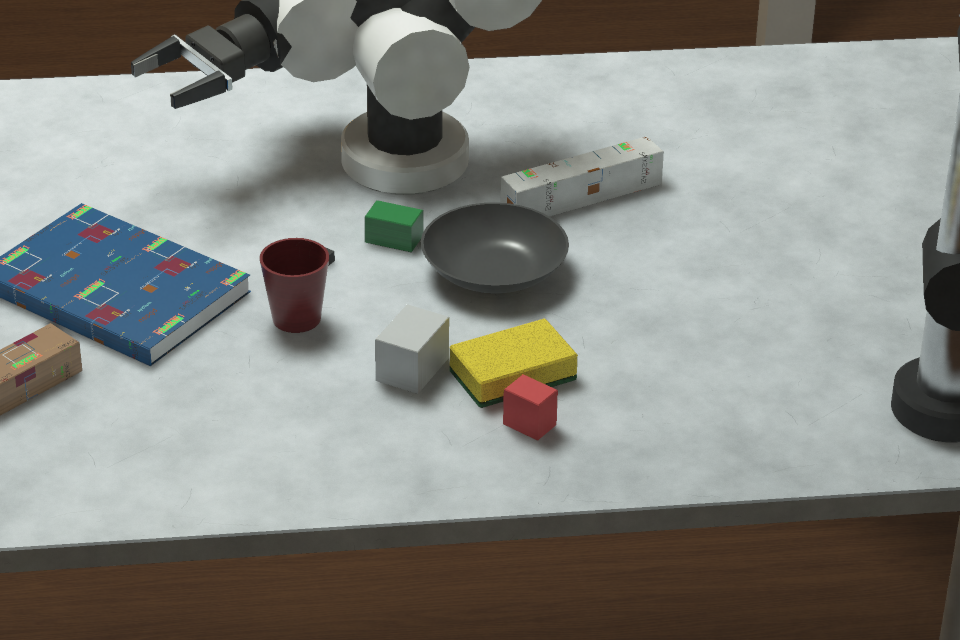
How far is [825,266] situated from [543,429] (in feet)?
1.397

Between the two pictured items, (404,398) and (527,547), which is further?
(527,547)

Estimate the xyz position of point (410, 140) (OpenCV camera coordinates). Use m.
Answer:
(-0.076, -0.198, 2.717)

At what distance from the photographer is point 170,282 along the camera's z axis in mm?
2546

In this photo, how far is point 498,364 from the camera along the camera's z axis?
242.2 centimetres

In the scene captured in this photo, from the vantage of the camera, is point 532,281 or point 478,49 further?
point 478,49

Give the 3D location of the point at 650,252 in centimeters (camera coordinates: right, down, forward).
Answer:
(18.2, -7.2, 264.1)

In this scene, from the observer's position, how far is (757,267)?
2.620 meters

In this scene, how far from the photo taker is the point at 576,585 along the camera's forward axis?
3528 millimetres

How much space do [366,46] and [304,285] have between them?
32.2 centimetres

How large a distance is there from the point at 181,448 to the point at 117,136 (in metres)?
0.581

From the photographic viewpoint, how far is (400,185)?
271.5 centimetres

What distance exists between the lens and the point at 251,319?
99.68 inches

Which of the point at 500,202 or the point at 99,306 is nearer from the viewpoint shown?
the point at 99,306

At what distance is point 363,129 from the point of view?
2.771m

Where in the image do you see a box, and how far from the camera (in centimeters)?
(412, 349), 240.6 centimeters

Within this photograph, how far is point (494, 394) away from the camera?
241.3 centimetres

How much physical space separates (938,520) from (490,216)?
4.180ft
